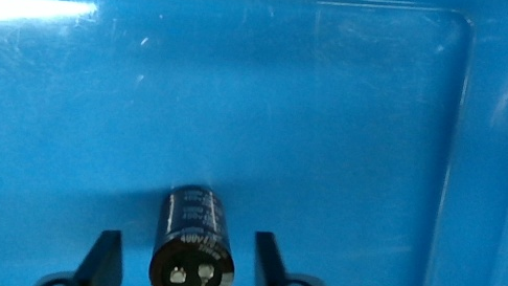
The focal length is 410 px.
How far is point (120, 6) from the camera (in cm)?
16.3
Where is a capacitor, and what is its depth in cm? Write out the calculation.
Location: (191, 270)
Edges: (154, 247), (229, 247)
Size in pixels = 229 − 154 = 75 px
Physical size ≈ 2.7 cm
Depth = focal length × physical size ÷ size in pixels = 410 × 2.7 ÷ 75 = 14.8 cm
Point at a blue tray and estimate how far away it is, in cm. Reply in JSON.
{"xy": [77, 62], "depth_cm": 16.8}
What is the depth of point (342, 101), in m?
0.179
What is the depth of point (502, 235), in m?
0.169
